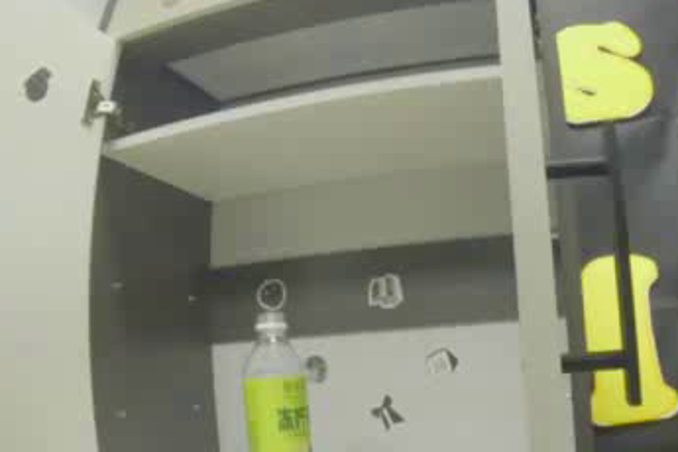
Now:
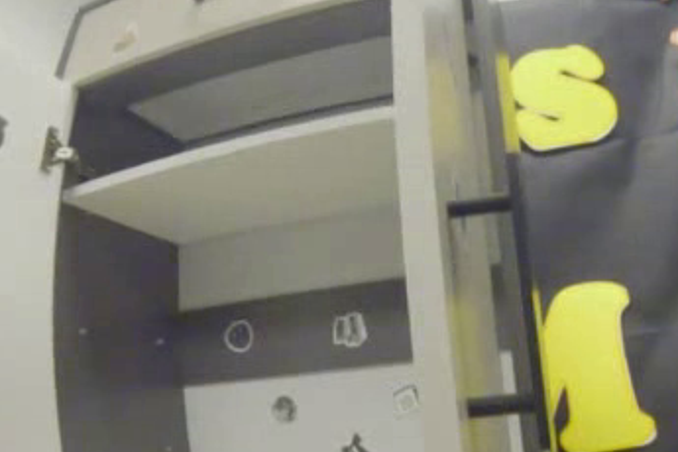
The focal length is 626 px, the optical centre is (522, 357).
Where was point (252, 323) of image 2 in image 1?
[285, 282]
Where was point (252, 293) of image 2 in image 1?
[285, 252]
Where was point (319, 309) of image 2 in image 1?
[354, 270]
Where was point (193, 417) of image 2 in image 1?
[221, 375]
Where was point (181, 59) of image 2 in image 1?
[230, 18]
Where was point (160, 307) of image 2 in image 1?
[192, 264]
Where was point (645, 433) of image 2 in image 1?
[669, 406]
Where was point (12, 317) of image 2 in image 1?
[49, 269]
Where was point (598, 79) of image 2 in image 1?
[634, 56]
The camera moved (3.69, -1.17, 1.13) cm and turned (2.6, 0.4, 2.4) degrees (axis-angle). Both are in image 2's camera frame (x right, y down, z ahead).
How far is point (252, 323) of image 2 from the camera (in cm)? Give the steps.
In image 1: (285, 282)
Lens distortion: too large to triangulate
Depth ≈ 76.9 cm
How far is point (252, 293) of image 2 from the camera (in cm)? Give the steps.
In image 1: (285, 252)
Lens distortion: too large to triangulate
Depth ≈ 77.0 cm
